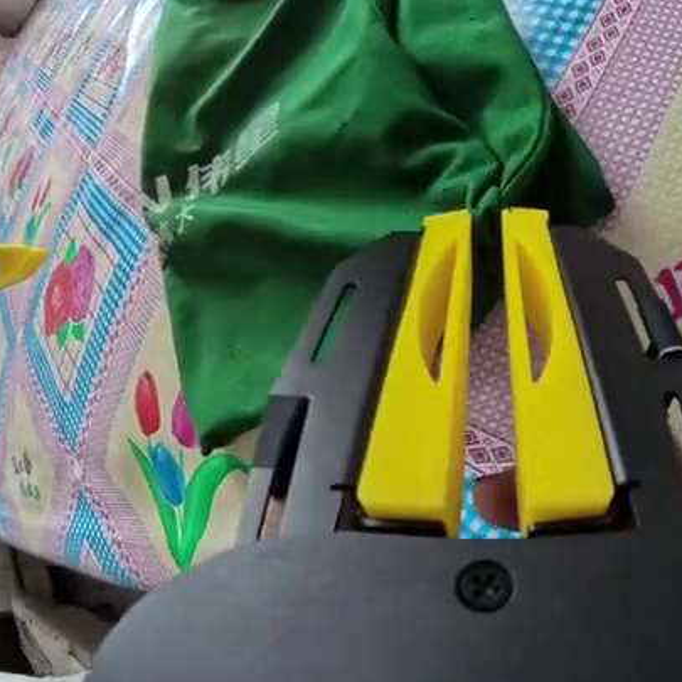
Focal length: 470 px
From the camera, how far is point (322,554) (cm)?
5.9 cm
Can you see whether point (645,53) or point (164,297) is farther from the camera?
Point (164,297)
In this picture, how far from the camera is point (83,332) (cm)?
51.1 cm
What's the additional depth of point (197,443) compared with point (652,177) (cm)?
19.1 cm
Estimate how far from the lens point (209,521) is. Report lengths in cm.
35.7 cm
